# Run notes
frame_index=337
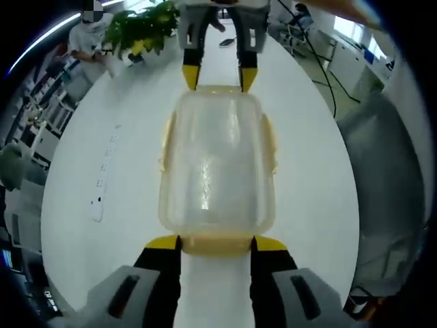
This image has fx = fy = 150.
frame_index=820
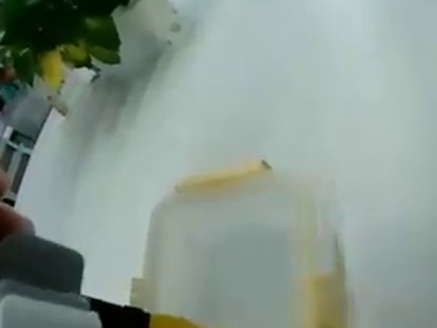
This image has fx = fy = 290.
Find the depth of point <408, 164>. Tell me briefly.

Estimated at 16.9 centimetres.

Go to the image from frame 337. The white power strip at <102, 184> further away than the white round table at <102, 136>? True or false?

False

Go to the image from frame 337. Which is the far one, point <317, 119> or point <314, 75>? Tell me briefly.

Point <314, 75>.

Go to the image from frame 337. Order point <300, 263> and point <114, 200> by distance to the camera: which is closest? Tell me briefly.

It's point <300, 263>.

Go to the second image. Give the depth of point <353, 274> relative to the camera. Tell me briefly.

About 15.9 centimetres from the camera.

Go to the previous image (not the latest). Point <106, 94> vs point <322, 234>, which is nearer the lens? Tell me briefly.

Point <322, 234> is nearer.

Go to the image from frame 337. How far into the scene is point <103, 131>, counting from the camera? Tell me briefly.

The depth is 33.8 centimetres.

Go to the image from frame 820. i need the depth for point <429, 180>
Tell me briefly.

That's 15.4 centimetres.

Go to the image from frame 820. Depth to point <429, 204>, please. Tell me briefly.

Roughly 14.8 centimetres from the viewpoint.

